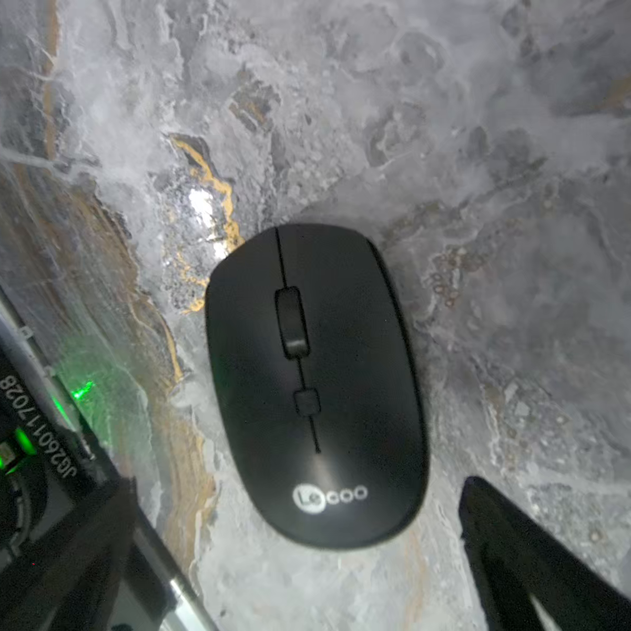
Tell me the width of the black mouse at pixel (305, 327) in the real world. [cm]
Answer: Looks like 5.5 cm.
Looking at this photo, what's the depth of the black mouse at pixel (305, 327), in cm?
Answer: I'd estimate 9.1 cm.
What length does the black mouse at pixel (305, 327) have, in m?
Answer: Somewhere around 0.085 m.
